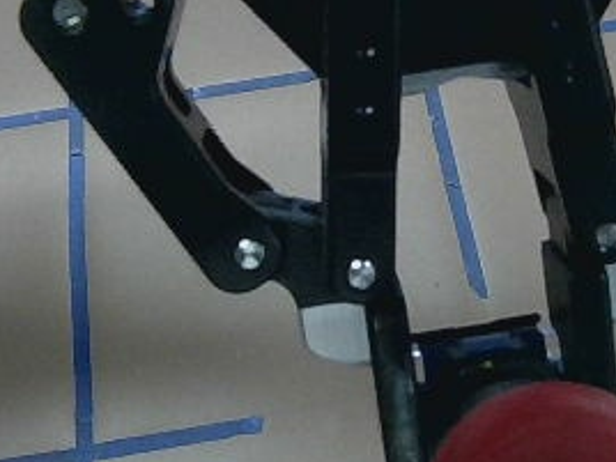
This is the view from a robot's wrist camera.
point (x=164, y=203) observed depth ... 7.4 inches
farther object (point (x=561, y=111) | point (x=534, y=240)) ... point (x=534, y=240)
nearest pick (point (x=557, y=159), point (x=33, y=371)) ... point (x=557, y=159)
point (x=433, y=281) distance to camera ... 25.2 inches
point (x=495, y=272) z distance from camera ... 25.1 inches
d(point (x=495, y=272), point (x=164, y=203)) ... 18.5 inches
